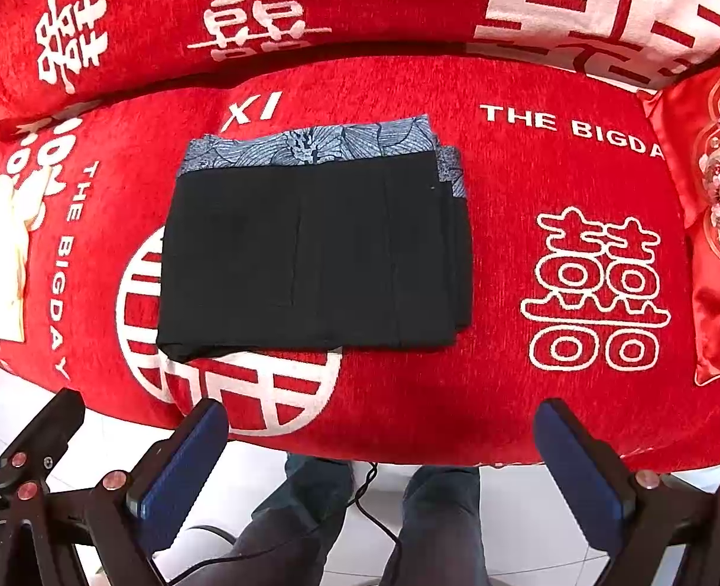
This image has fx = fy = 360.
**Question:** how far away is point (447, 198) from point (383, 274)
(A) 8.4 cm
(B) 18.0 cm
**Answer:** (A)

**Question:** Point (471, 15) and point (127, 331): which is further from the camera?
(A) point (471, 15)
(B) point (127, 331)
**Answer:** (B)

**Question:** Give the range difference of point (343, 452) relative to point (383, 274).
(A) 18.4 cm
(B) 9.0 cm
**Answer:** (B)

**Question:** Point (250, 582): more than 50 cm from the lens or not?
(A) Yes
(B) No
**Answer:** (B)

**Question:** Compute the depth of point (541, 137) in camera coordinates.
(A) 35.5 cm
(B) 24.9 cm
**Answer:** (A)

